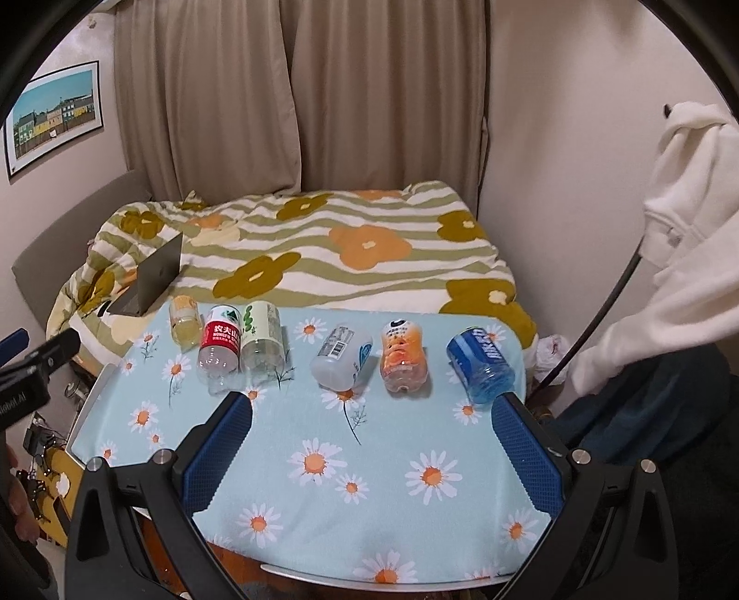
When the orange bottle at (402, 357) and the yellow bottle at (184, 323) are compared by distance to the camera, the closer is the orange bottle.
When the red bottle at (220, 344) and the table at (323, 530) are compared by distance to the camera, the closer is the table.
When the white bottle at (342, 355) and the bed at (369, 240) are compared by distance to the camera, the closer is the white bottle.
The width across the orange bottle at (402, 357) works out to 6 centimetres.
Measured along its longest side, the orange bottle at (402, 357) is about 10 centimetres.
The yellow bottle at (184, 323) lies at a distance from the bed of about 74 centimetres.
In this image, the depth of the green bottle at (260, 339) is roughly 36 centimetres.
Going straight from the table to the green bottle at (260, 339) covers 25 centimetres.
